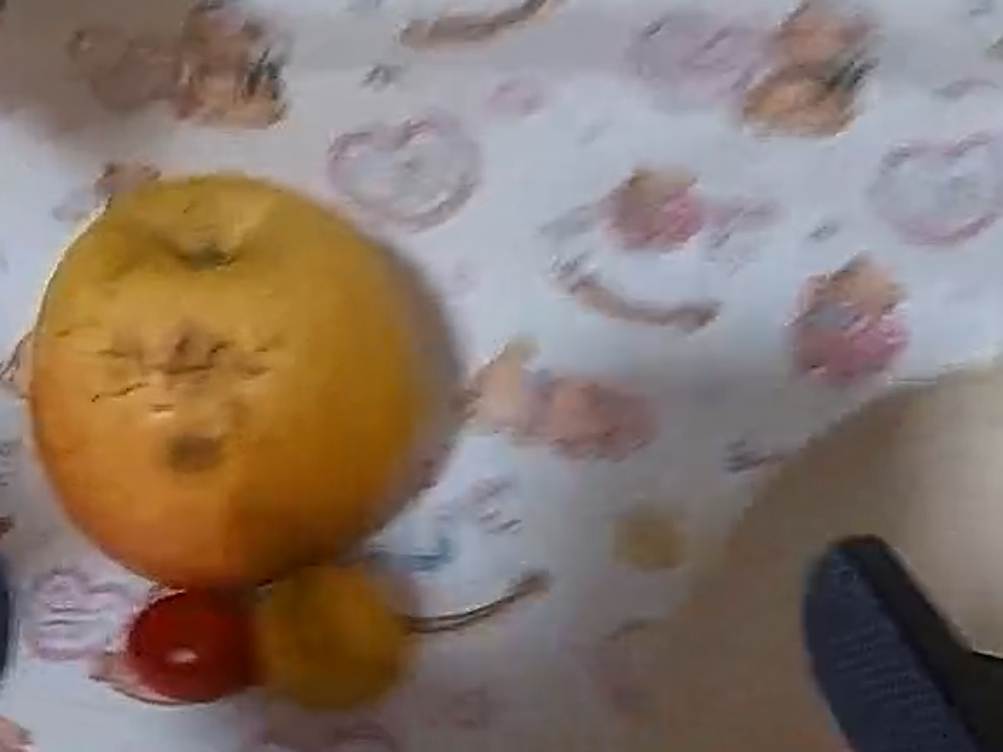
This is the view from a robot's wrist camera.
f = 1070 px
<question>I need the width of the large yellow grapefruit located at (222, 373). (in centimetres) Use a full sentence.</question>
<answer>The width across the large yellow grapefruit located at (222, 373) works out to 8.4 centimetres.</answer>
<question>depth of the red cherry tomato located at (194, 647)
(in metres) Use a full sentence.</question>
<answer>The camera sees the red cherry tomato located at (194, 647) at a depth of 0.201 metres.</answer>
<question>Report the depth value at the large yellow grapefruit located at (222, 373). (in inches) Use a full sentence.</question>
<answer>The range from the camera to the large yellow grapefruit located at (222, 373) is 7.6 inches.</answer>
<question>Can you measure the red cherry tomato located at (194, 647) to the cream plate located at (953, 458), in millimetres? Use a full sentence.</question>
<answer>The distance of the red cherry tomato located at (194, 647) from the cream plate located at (953, 458) is about 169 millimetres.</answer>
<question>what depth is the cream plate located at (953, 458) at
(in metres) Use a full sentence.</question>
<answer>The cream plate located at (953, 458) sits 0.214 metres from the camera.</answer>
